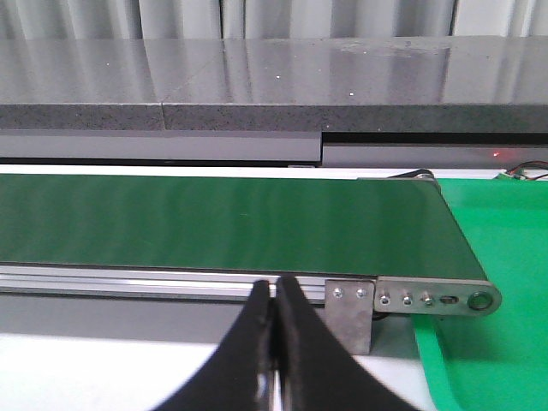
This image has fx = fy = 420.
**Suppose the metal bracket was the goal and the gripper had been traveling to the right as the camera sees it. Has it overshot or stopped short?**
stopped short

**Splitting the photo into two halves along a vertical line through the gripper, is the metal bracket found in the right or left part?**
right

